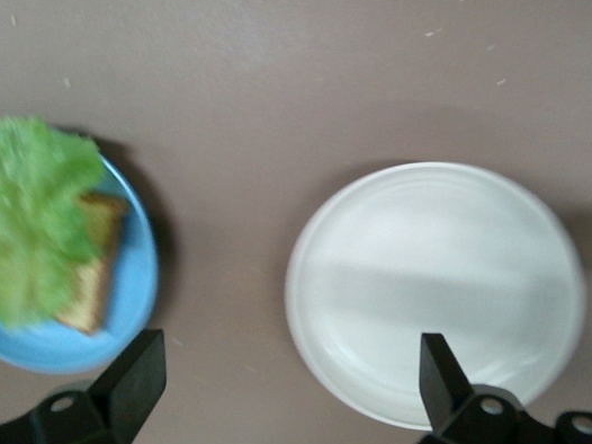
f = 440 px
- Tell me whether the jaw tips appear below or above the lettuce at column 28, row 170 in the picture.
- Below
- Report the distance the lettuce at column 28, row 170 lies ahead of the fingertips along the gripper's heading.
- About 6.2 in
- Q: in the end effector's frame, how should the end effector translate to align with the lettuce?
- Left: 8.0 in / up: 2.0 in
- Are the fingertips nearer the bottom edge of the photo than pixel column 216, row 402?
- No
